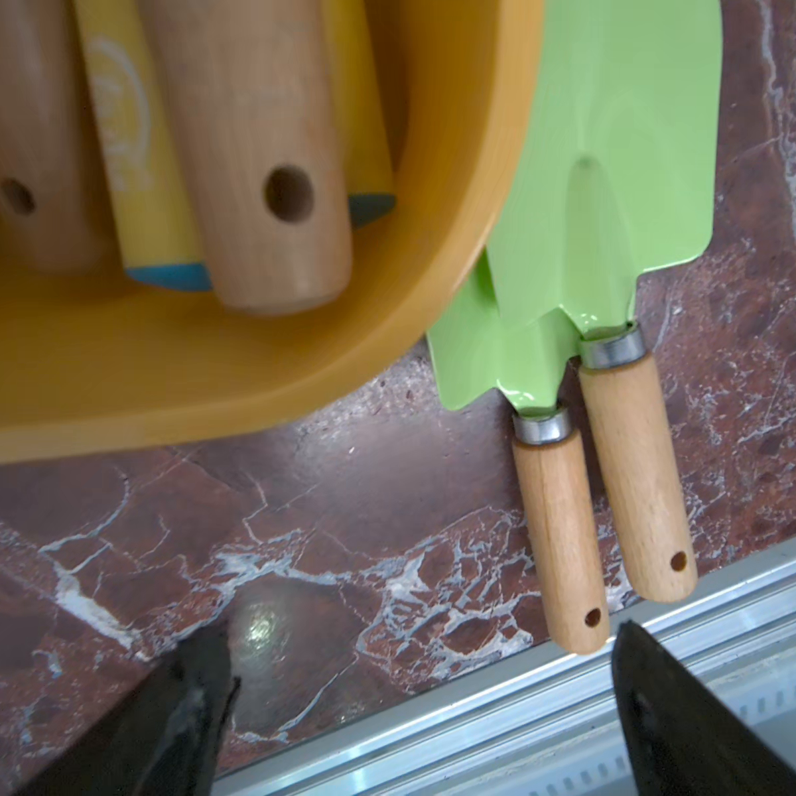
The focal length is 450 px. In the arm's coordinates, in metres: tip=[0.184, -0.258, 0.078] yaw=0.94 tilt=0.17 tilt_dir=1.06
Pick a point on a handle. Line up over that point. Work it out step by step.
Handle: pixel (241, 59)
Where the gripper would land: (385, 460)
Offset right in the image ≈ -0.021 m
Offset up in the image ≈ 0.098 m
Image right, in the arm's axes = (cos(yaw), sin(yaw)) = (cos(0.94), sin(0.94)) = (0.590, 0.808)
Image up, in the arm's axes = (-sin(yaw), cos(yaw)) = (-0.808, 0.590)
Move = offset right * image right + offset up * image up = -0.021 * (0.590, 0.808) + 0.098 * (-0.808, 0.590) = (-0.092, 0.041) m
New position = tip + move = (0.184, -0.258) + (-0.092, 0.041) = (0.092, -0.217) m
Distance to move = sqrt((-0.092)^2 + 0.041^2) = 0.101 m
Lined up before the move (within 0.02 m)? 0.101 >= 0.02, so no
